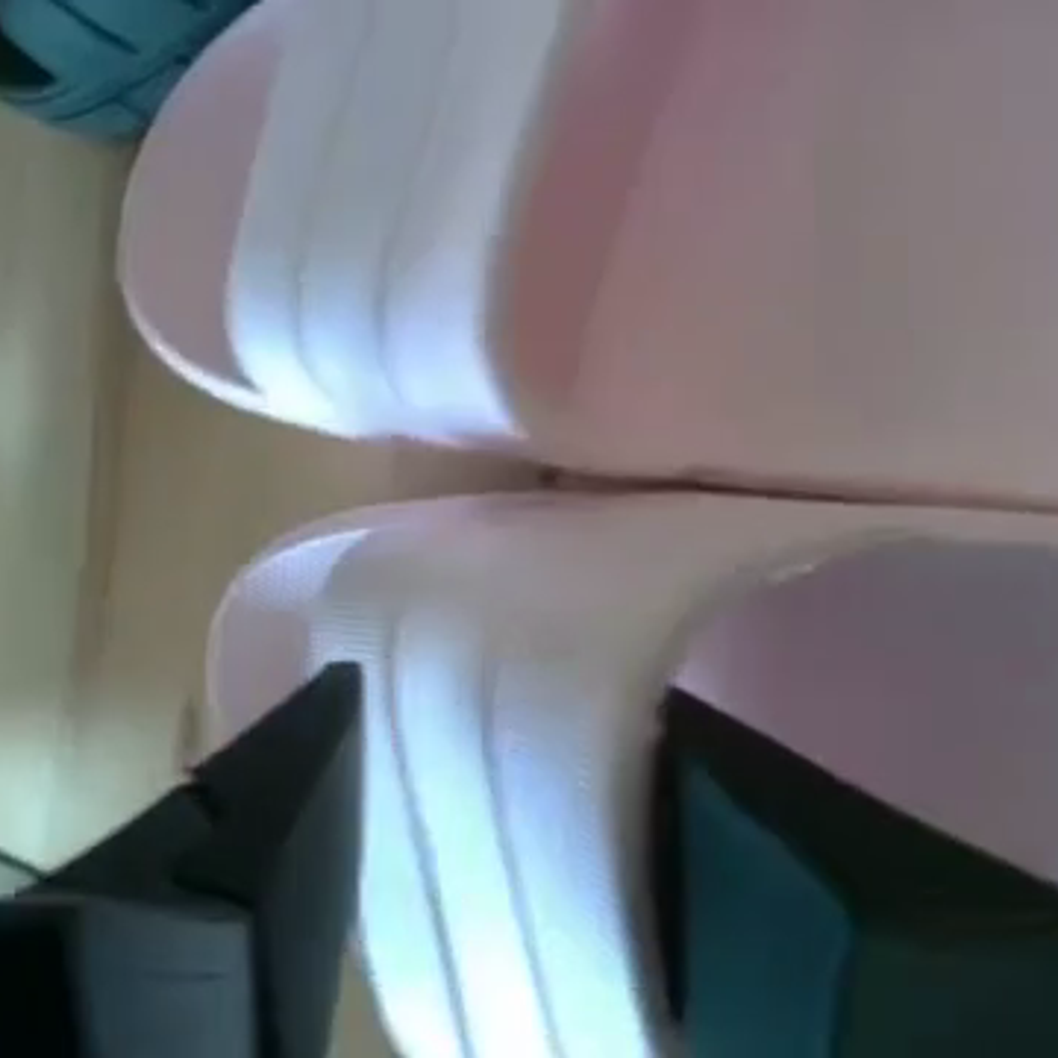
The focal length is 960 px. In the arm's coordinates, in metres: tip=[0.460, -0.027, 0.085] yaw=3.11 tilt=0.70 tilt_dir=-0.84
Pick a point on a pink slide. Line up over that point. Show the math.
Pink slide: at (891, 248)
Spot straight below the gripper: (486, 705)
Error right in the picture ≈ 0.044 m
Error up in the picture ≈ 0.067 m
Picture right, in the arm's axes = (cos(yaw), sin(yaw)) = (cos(3.11), sin(3.11)) = (-1.000, 0.032)
Picture up, in the arm's axes = (-sin(yaw), cos(yaw)) = (-0.032, -1.000)
Move = error right × picture right + error up × picture up = 0.044 × (-1.000, 0.032) + 0.067 × (-0.032, -1.000) = (-0.046, -0.066) m
Goal = tip + move = (0.460, -0.027) + (-0.046, -0.066) = (0.414, -0.093) m
Length of the move = √((-0.046)² + (-0.066)²) = 0.080 m
Lined up already (within 0.02 m)? 0.080 ≥ 0.02, so no
